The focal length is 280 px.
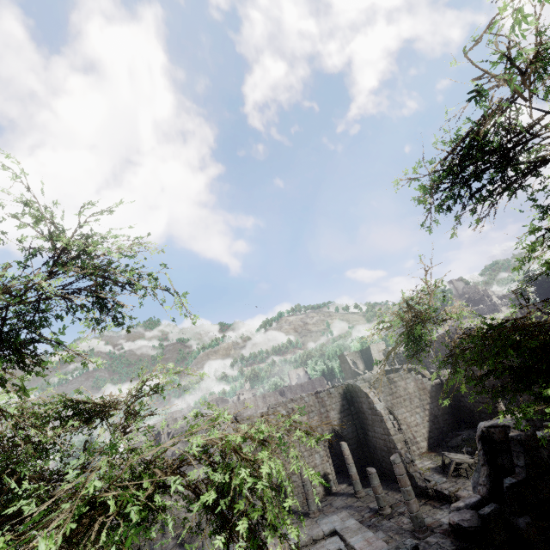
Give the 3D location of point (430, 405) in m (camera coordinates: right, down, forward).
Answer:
(14.33, 12.03, 25.41)

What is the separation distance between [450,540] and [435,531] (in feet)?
38.2

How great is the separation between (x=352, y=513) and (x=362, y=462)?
5.88 m

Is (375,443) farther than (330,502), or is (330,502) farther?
(375,443)

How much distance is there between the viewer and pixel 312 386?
70125 mm

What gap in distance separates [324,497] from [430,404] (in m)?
12.6

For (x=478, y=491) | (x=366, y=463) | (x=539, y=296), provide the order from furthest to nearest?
(x=539, y=296), (x=366, y=463), (x=478, y=491)

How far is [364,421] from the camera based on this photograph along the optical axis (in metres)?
22.5

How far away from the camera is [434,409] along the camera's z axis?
83.0 ft

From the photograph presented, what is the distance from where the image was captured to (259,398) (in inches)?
2689

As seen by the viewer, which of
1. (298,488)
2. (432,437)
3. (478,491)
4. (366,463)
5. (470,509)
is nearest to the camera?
(470,509)

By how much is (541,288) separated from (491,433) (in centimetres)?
6080

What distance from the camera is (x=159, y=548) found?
62.1 feet

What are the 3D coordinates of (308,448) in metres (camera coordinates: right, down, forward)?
(2.77, 14.13, 22.44)

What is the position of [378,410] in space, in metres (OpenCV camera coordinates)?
(7.55, 9.87, 20.06)

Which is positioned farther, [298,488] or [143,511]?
[298,488]

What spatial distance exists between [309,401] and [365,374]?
22978 mm

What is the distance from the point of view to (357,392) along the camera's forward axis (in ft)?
75.5

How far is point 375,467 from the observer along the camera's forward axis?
71.5 ft

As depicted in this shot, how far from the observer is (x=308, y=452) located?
22.3 m

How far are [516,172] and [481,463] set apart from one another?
7.05 meters

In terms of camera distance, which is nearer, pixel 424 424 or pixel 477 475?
pixel 477 475

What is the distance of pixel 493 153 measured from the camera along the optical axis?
2615mm
